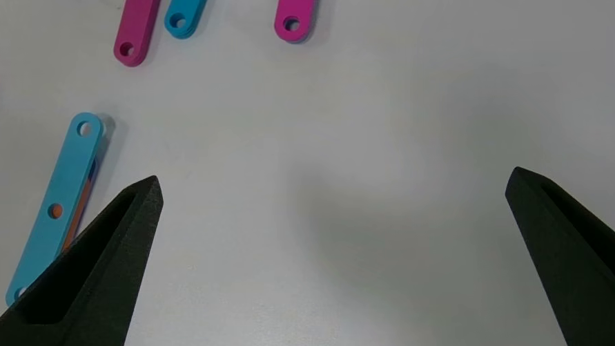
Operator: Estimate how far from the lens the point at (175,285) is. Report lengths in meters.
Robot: about 0.244 meters
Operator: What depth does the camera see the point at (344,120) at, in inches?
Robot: about 10.0 inches
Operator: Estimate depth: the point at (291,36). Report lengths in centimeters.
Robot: about 25.5 centimeters
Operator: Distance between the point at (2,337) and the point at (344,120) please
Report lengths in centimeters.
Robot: about 20.2 centimeters
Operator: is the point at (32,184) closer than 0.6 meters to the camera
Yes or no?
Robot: yes
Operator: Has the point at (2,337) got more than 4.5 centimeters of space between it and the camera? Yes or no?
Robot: yes
